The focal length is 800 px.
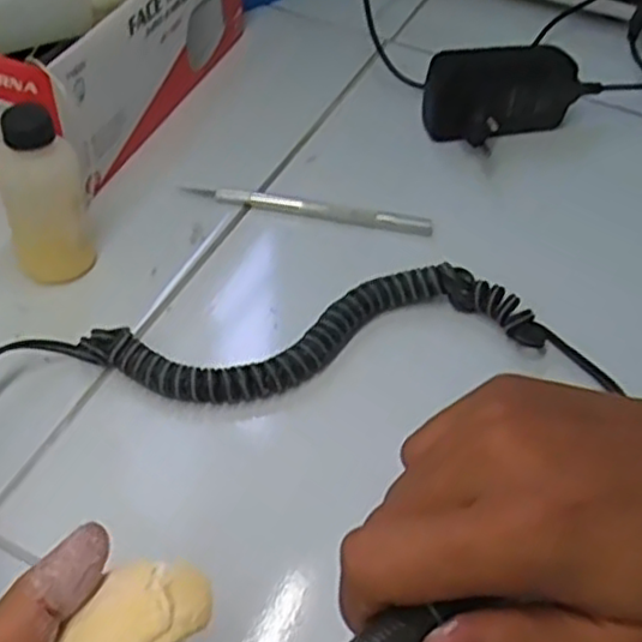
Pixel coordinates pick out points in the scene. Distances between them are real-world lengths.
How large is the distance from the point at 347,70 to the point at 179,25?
0.585 feet

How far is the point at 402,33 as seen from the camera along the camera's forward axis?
2.064 feet

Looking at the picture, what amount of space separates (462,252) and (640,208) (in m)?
0.126

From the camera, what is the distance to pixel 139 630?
0.216m

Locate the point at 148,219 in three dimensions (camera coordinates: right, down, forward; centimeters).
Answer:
(-9.0, -5.3, 41.2)

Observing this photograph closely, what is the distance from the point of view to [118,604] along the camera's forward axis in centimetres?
21.9

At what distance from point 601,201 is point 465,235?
0.318 ft

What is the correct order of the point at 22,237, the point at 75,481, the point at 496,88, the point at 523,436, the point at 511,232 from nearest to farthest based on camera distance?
the point at 523,436 → the point at 75,481 → the point at 22,237 → the point at 496,88 → the point at 511,232

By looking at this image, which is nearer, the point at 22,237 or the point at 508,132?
the point at 22,237

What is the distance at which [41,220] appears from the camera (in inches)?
13.84

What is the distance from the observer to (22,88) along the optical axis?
365mm

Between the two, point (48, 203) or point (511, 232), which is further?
point (511, 232)

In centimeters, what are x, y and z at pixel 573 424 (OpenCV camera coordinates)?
(7.7, 3.2, 25.1)

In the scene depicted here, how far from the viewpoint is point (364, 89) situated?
51.8 centimetres

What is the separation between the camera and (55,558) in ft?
0.698

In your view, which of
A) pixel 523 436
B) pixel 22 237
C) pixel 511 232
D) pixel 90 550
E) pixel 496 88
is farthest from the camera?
pixel 511 232

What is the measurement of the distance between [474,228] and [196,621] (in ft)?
1.362

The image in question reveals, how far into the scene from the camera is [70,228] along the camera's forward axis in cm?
36.1

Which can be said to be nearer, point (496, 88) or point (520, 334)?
point (520, 334)

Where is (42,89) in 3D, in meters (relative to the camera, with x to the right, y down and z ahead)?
(-0.128, -0.107, 0.361)

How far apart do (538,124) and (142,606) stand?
365 mm

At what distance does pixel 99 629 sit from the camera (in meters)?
0.214

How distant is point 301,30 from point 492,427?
408mm
